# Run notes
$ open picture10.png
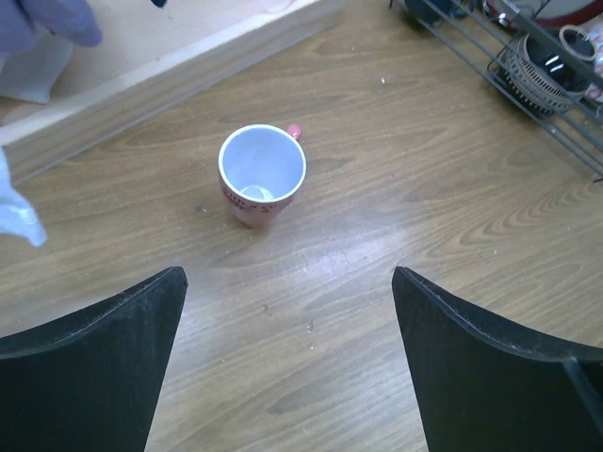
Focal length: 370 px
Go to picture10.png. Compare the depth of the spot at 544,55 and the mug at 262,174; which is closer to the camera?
the mug at 262,174
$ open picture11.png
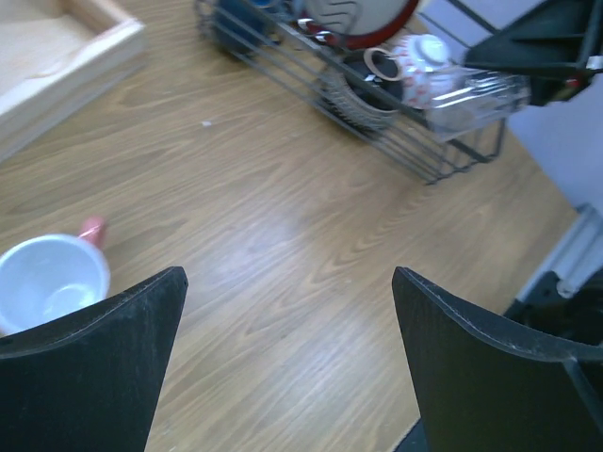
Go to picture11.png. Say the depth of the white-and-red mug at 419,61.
approx. 50.1 cm
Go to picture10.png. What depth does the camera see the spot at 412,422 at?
approx. 33.0 cm
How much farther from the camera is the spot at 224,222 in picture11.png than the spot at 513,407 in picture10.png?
32.8 cm
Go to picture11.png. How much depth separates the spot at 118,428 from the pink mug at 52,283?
approx. 19.9 cm
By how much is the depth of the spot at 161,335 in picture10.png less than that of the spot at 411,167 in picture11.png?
39.7 cm
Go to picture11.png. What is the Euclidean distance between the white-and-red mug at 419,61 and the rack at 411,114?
approx. 15.9 cm
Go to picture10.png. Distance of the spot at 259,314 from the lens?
approx. 33.4 cm
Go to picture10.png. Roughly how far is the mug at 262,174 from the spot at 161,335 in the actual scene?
approx. 23.9 cm
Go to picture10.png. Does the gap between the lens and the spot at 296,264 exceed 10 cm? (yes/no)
yes
